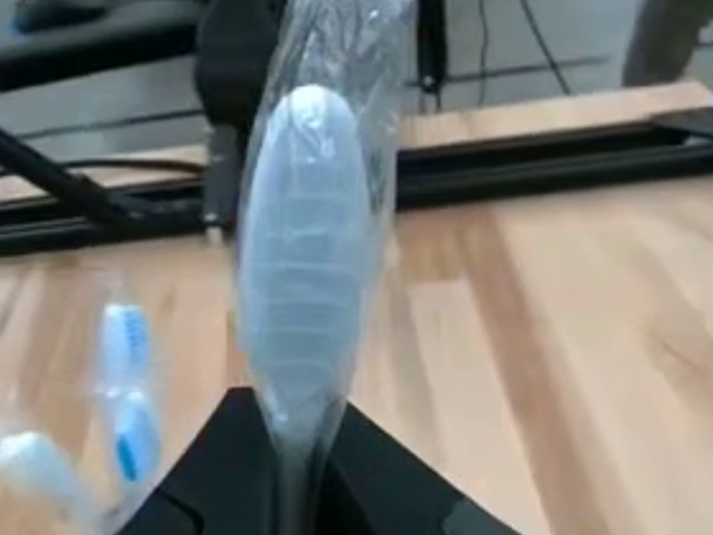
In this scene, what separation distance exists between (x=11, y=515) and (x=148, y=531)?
449mm

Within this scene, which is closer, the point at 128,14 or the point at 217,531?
the point at 217,531

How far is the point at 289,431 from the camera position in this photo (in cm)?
8.9

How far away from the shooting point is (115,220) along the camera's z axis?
2.271 feet

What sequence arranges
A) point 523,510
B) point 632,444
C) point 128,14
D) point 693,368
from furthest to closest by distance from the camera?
point 128,14
point 693,368
point 632,444
point 523,510

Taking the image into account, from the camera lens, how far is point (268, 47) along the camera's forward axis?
2.039ft

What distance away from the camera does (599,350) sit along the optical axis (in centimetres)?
55.3

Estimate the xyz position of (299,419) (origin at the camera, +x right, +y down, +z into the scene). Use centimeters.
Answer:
(-0.6, 1.6, 9.0)

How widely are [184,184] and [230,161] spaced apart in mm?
46

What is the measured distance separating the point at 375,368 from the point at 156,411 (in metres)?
0.15

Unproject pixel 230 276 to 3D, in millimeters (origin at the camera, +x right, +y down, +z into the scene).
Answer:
(-101, 7, 649)

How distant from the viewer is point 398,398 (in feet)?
1.72

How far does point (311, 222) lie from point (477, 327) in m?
0.50

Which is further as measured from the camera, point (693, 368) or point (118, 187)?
point (118, 187)

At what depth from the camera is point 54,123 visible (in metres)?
2.81

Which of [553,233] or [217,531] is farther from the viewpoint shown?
[553,233]

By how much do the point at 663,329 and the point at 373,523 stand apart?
0.53 metres

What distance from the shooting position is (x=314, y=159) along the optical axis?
0.09 metres

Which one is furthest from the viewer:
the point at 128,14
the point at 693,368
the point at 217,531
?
the point at 128,14

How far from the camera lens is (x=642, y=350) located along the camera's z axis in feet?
1.81

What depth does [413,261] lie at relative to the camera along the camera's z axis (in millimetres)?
649

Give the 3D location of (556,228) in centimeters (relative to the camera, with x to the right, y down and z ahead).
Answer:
(14.9, -3.0, 67.1)

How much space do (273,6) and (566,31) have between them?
9.675 ft
